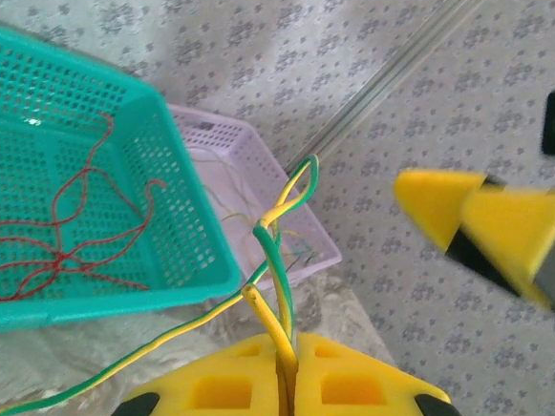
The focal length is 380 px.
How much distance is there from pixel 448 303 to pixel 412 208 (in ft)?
1.903

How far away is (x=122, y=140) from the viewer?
561 mm

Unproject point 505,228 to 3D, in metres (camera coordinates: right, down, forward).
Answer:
(0.095, 0.009, 0.154)

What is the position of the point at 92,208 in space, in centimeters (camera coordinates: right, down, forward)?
(-23.3, 0.1, 47.1)

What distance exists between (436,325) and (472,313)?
2.97 inches

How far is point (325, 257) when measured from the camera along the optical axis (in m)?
0.672

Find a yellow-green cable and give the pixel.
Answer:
(278, 236)

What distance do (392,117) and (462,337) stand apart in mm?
480

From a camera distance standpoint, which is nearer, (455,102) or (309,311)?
(309,311)

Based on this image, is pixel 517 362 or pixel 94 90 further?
pixel 517 362

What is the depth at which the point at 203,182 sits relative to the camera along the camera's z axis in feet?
2.194

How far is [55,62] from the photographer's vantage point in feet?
1.517

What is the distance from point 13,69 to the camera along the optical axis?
1.465 feet

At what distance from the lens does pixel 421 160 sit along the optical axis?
0.788m

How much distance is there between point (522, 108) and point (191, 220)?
2.053 ft

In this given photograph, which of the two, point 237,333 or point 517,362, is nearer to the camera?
point 237,333

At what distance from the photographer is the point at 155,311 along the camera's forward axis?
441 mm

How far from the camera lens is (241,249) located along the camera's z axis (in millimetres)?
619
